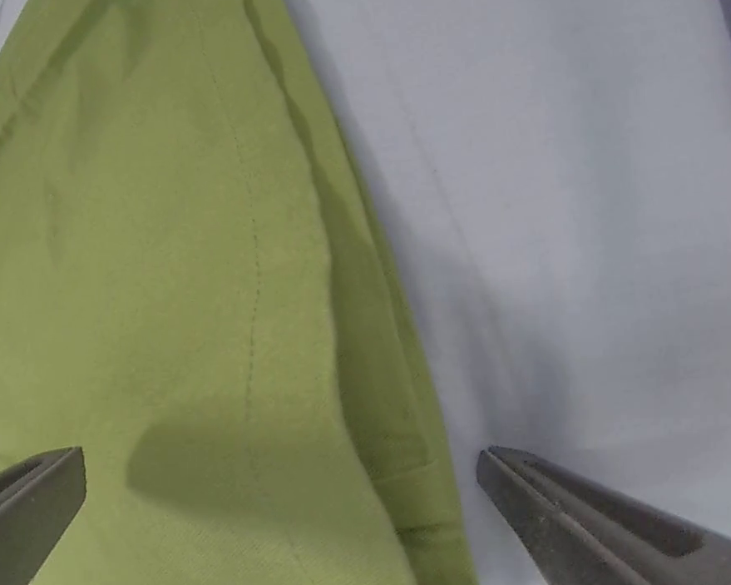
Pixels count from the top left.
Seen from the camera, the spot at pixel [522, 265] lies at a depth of 8.6 centimeters.
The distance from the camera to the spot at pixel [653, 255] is 7.4 centimeters.
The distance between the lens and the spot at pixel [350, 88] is 10.4 centimeters.
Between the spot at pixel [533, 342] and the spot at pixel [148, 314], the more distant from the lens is the spot at pixel [148, 314].
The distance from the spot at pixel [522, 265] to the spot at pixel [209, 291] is 7.6 centimeters.
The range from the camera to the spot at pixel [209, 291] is 10.9 centimeters.
